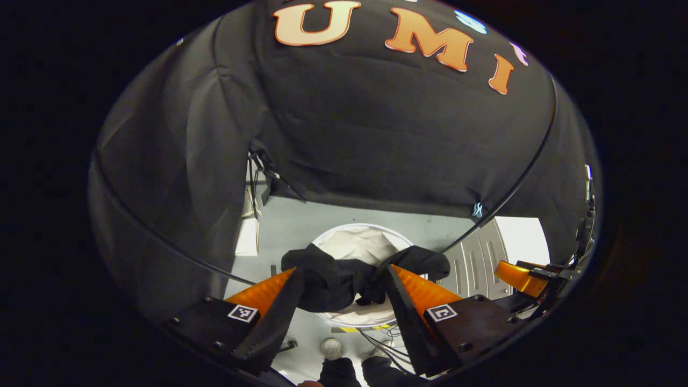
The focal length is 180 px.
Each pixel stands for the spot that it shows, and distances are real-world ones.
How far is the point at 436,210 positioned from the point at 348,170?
0.759 meters

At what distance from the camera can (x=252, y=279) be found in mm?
720

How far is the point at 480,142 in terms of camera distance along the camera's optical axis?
64.8 cm

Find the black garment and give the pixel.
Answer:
[344,276]

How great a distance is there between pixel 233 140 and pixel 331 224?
0.768 metres

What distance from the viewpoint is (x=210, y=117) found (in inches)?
17.57

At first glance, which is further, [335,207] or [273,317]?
[335,207]

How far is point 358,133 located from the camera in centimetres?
72.9

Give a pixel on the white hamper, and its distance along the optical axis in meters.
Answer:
[355, 244], 0.636 meters

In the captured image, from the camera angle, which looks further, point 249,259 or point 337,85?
point 249,259

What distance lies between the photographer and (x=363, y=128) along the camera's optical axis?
0.708m

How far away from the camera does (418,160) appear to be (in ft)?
2.698

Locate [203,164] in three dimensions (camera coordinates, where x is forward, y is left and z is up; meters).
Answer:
(0.508, 0.564, 0.142)

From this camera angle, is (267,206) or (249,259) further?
(267,206)

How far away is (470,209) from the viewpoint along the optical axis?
3.692 feet

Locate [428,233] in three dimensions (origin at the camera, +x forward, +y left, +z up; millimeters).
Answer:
(1137, -620, -315)

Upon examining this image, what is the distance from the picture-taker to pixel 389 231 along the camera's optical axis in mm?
556

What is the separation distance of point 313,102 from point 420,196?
897mm

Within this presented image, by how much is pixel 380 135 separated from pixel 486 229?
2.271ft
